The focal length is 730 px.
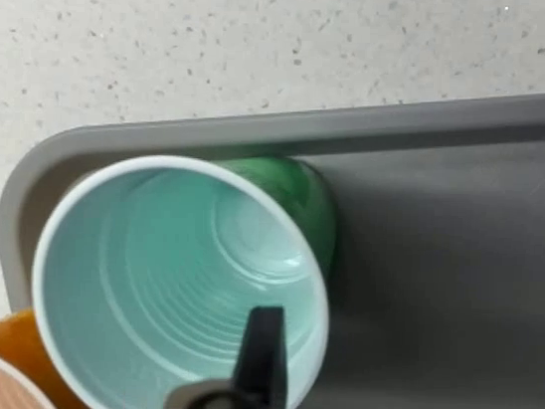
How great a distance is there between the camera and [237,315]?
30.4cm

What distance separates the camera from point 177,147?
0.333 metres

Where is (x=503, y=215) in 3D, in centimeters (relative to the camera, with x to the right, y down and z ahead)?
(9.9, 0.5, 30.5)

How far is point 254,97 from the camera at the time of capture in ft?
1.068

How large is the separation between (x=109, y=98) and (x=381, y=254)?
14.1 cm

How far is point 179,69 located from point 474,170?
13.6 centimetres

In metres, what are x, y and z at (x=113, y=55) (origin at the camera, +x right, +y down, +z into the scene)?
(-0.069, -0.066, 0.338)

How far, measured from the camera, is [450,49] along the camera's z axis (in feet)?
0.985

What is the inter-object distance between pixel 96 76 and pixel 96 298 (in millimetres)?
124

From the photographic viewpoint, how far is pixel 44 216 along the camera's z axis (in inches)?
13.94

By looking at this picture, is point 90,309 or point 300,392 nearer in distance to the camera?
point 300,392

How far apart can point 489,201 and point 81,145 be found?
18.3cm

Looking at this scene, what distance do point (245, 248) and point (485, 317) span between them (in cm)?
11.3

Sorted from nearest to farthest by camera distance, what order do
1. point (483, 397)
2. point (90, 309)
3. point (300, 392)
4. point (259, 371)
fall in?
point (259, 371)
point (300, 392)
point (90, 309)
point (483, 397)

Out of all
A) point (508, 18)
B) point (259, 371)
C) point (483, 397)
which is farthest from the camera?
point (483, 397)

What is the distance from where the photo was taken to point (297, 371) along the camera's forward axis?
0.221m

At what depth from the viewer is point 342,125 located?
31.2 cm

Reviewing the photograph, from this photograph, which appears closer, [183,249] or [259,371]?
[259,371]

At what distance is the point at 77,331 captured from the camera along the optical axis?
24.4 cm

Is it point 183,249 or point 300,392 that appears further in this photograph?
point 183,249

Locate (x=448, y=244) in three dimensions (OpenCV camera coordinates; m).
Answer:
(0.077, 0.017, 0.313)

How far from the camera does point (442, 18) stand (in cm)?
29.8

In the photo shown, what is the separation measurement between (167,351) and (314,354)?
74 millimetres
